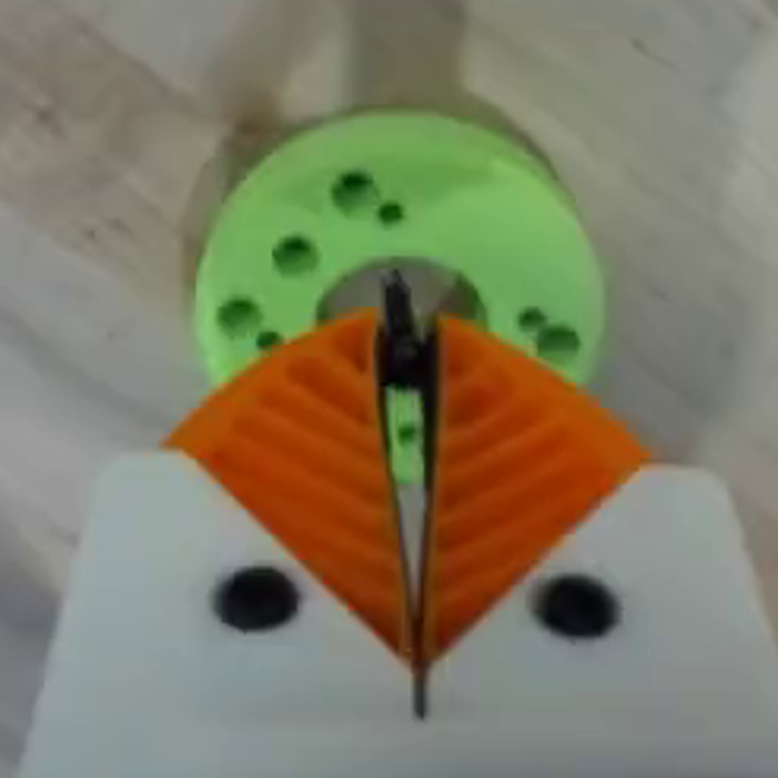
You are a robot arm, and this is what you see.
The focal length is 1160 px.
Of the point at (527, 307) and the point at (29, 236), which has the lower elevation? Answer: point at (29, 236)
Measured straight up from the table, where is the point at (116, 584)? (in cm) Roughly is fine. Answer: 15
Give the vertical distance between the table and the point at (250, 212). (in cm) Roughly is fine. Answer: 2
